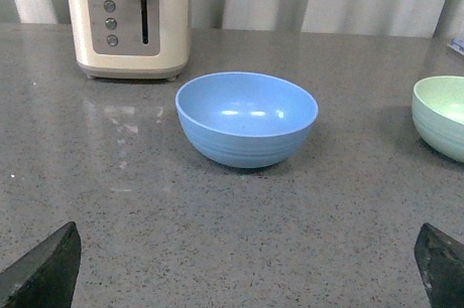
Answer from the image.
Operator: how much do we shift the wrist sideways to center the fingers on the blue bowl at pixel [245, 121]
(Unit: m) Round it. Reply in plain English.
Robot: The TCP must translate sideways to align with the blue bowl at pixel [245, 121], by 0.03 meters right.
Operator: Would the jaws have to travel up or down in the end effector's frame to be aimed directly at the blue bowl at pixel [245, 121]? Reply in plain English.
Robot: To aim directly at the blue bowl at pixel [245, 121], the end effector must shift, in its own frame, down.
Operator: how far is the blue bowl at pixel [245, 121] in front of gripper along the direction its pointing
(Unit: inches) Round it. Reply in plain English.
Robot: Ignoring sideways offset, the blue bowl at pixel [245, 121] is ahead of the fingertips along the gripper's axis by 13 inches.
